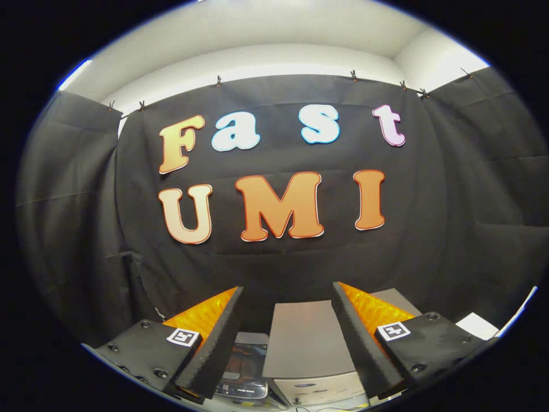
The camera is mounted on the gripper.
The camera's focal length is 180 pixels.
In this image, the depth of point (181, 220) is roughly 86.7 centimeters.
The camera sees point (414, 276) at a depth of 77.6 centimeters.
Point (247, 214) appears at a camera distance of 83.2 centimeters.
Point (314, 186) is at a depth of 80.5 centimeters.
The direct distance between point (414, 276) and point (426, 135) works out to 100.1 centimeters.
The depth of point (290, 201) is 81.6 centimeters.
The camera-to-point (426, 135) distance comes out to 75.3 centimeters.
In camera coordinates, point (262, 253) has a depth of 84.0 centimeters.
